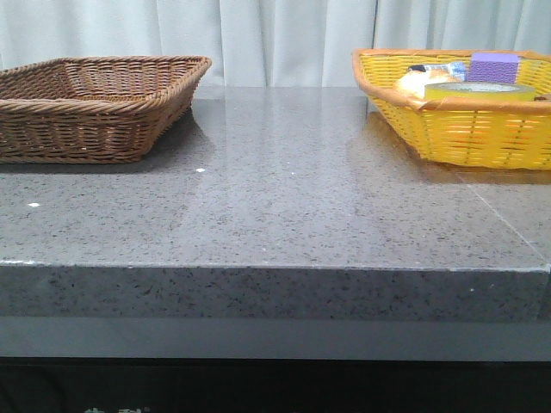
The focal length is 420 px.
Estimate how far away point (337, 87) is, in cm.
83.3
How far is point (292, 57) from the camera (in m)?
0.815
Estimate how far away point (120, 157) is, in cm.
40.4
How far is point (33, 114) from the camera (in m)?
0.355
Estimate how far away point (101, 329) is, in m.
0.295
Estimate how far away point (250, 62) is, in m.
0.814
